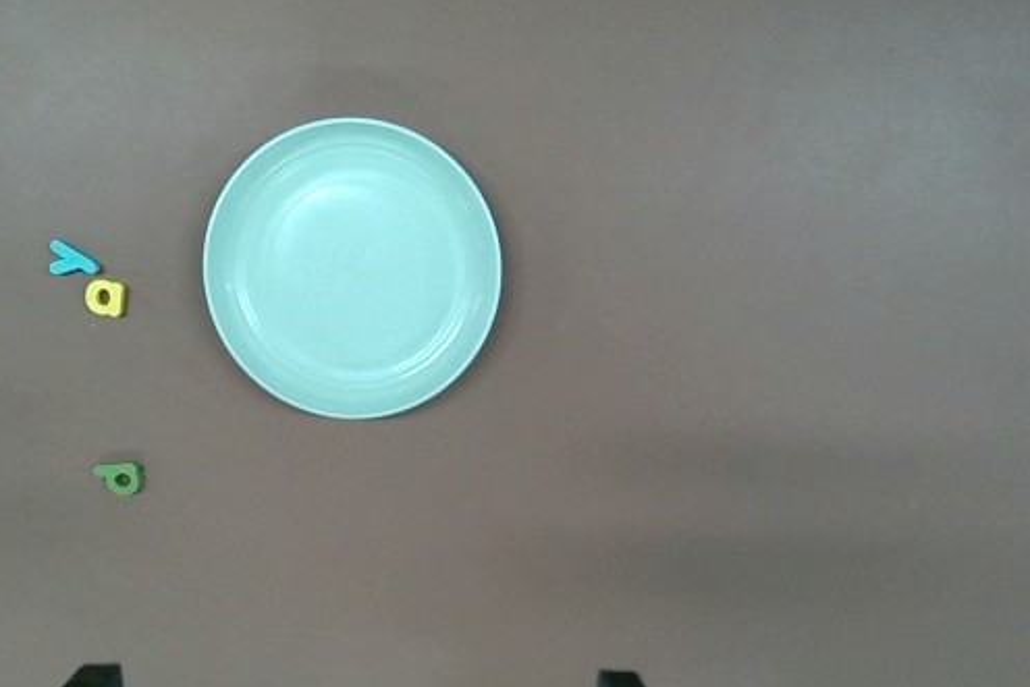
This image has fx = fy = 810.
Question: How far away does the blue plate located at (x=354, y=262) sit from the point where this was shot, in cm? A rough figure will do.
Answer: I'd say 55 cm.

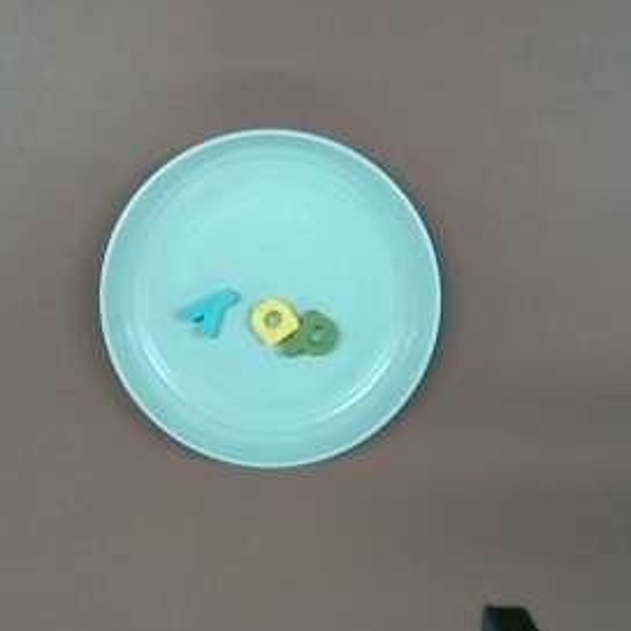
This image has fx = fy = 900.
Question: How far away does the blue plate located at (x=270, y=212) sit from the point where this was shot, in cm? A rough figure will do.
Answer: I'd say 54 cm.

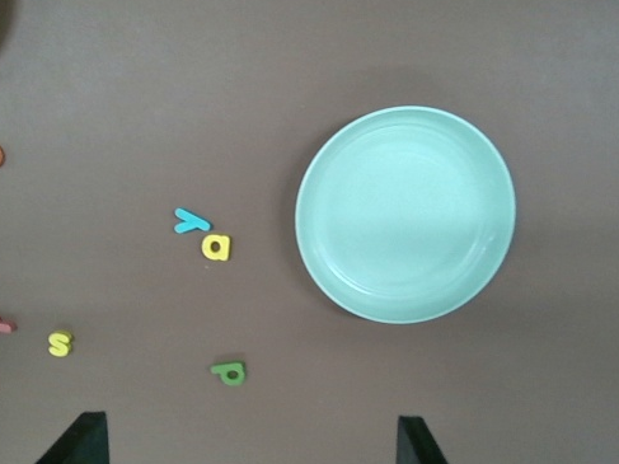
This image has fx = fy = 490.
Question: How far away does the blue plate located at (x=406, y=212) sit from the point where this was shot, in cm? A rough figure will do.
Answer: I'd say 46 cm.

